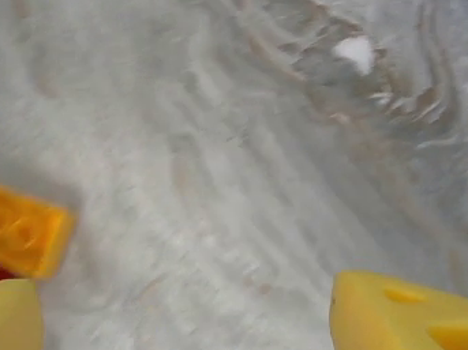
(1) which way to nudge the arm for the orange brick seen at (21, 233), left or right
Solution: left
(2) Tool tip moves 10 inches along its heading. Still short of the orange brick seen at (21, 233) afterwards? True or false?
Solution: False.
